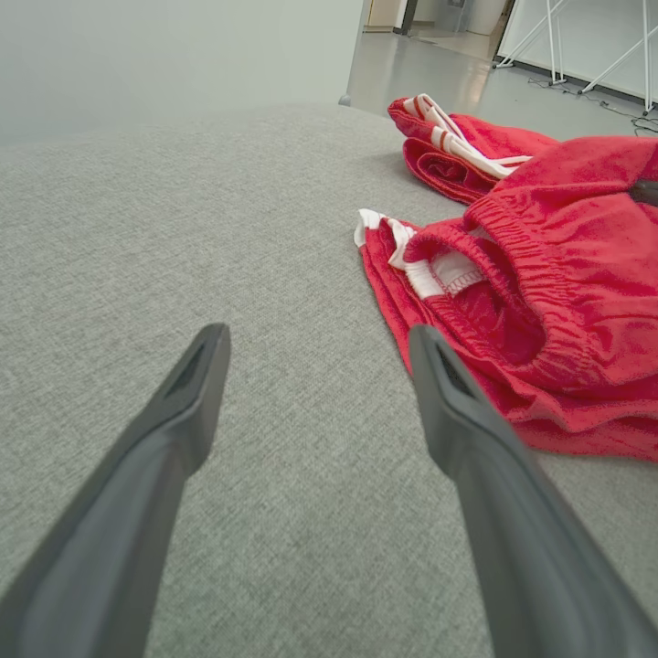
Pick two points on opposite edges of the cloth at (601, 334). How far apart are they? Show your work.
Physical size: about 14.1 cm
Endpoints: (540, 153), (644, 458)
Size in the image = sqrt((644 - 540)^2 + (458 - 153)^2) = 322 px
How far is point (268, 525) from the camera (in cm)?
12.3
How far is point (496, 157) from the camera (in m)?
0.338
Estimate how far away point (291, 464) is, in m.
0.138
